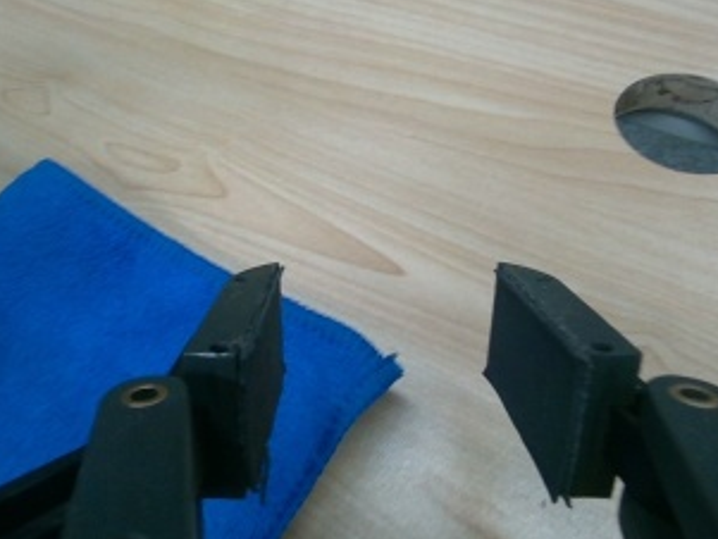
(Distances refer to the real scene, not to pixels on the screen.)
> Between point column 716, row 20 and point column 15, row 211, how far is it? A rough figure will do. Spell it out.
eleven inches
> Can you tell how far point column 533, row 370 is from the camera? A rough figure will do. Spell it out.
three inches
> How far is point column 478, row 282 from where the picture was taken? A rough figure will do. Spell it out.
six inches
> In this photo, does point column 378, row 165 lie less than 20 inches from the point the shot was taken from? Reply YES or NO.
YES
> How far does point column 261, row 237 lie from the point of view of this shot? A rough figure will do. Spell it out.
seven inches
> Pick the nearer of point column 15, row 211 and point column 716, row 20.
point column 15, row 211
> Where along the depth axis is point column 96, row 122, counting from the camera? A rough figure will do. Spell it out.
eight inches
